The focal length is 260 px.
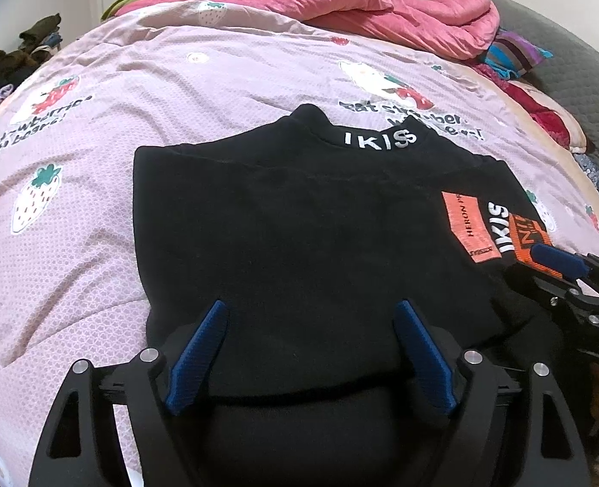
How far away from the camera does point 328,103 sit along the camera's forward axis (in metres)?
0.277

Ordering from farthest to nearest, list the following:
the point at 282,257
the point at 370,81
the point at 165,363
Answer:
the point at 370,81 > the point at 282,257 > the point at 165,363

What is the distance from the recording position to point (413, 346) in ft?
0.297

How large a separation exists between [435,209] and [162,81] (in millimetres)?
324

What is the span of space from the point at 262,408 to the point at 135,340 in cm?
7.5

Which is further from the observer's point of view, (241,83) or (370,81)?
(370,81)

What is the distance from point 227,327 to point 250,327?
1.1cm

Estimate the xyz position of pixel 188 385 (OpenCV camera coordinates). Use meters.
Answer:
(-0.035, 0.045, 0.069)

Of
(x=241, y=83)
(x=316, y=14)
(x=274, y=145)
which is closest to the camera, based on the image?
(x=274, y=145)

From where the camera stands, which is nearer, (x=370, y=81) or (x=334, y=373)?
(x=334, y=373)

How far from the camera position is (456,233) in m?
0.176

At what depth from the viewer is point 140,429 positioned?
0.139 ft

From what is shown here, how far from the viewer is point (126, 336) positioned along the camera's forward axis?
114 millimetres

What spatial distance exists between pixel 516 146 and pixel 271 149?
449 mm

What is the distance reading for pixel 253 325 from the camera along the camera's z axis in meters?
0.115

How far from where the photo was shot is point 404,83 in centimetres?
37.4

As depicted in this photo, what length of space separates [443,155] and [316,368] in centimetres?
24.6

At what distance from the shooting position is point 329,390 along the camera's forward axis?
0.345ft

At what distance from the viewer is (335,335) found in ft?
0.381

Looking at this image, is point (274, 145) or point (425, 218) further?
point (274, 145)

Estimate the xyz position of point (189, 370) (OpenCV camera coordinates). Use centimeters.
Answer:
(-3.6, 4.1, 7.3)

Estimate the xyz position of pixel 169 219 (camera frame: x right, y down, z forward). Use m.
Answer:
(-0.073, -0.013, 0.136)

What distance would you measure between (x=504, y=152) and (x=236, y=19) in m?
0.562
